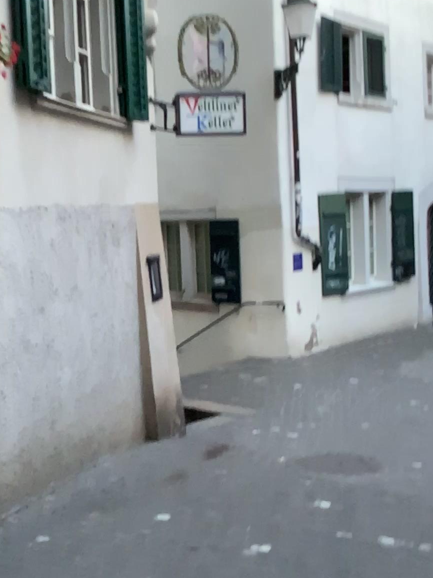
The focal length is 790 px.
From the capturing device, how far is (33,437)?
4966 mm

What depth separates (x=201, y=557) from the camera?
407cm

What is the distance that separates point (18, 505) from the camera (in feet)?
15.6

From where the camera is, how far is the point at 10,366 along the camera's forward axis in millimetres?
4801

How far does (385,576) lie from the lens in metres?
3.98

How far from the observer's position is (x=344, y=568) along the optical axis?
4.04 meters
